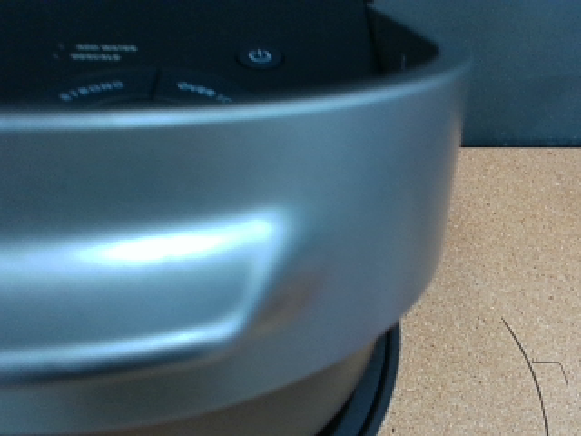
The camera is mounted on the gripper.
| lens-to-spot at pixel [360, 24] distance (mm) | 156 |
| depth at the spot at pixel [478, 149] (mm) | 565 |
| viewer distance to the spot at pixel [362, 26] (mm) | 155 |
